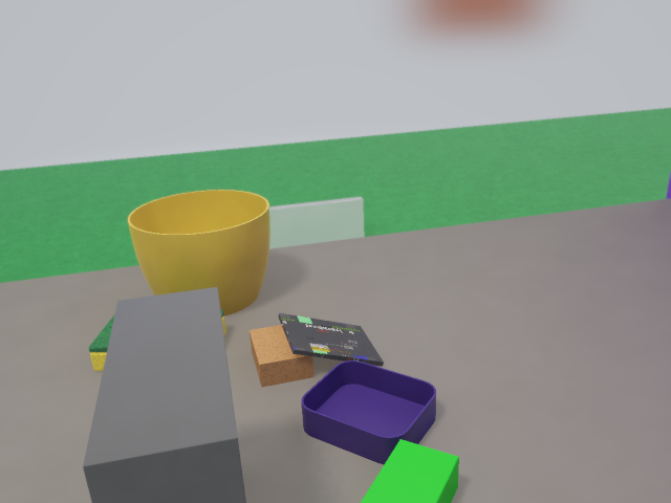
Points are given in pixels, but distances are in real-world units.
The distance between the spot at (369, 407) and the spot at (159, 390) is 0.255 m.
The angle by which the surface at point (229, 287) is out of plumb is 14°.
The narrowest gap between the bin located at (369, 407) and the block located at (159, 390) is 0.059 m.
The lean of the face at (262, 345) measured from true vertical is 90°.
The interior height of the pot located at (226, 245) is 0.103 m.
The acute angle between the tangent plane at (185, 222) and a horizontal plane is 84°.
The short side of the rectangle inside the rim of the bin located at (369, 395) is 0.076 m.
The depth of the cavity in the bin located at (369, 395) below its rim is 0.023 m.
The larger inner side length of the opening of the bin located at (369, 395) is 0.090 m.
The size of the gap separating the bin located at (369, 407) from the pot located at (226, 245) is 0.175 m.
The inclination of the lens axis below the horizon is 22°.
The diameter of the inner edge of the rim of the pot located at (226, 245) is 0.151 m.
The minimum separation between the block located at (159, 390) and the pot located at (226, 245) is 0.222 m.
